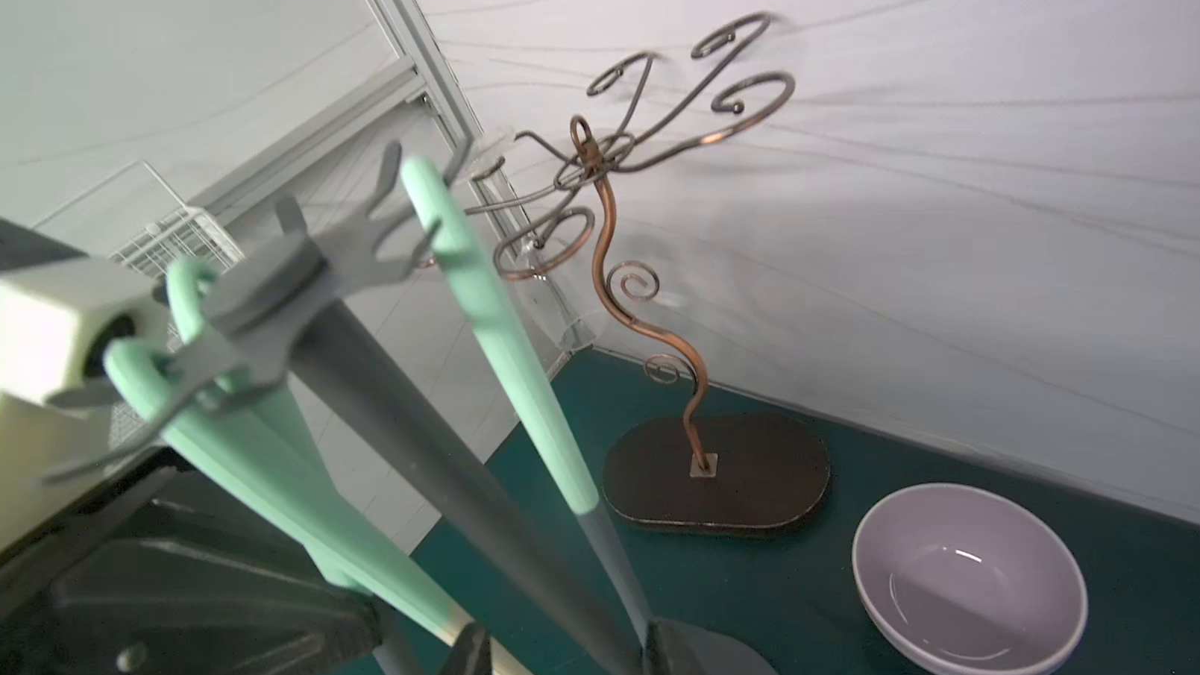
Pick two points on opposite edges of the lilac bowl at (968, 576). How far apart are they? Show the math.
Actual size ≈ 12.5 cm
Opposite edges: (921, 666), (1014, 503)
Size in pixels = √((1014 − 921)² + (666 − 503)²) = 188 px
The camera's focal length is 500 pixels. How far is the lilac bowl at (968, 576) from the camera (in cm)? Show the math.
Depth = focal length × actual size / size in pixels = 500 × 12.5 / 188 = 33.2 cm
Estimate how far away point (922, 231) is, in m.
0.352
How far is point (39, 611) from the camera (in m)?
0.127
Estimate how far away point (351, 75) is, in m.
0.506
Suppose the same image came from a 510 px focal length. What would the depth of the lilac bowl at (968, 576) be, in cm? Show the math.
Depth = focal length × actual size / size in pixels = 510 × 12.5 / 188 = 33.9 cm
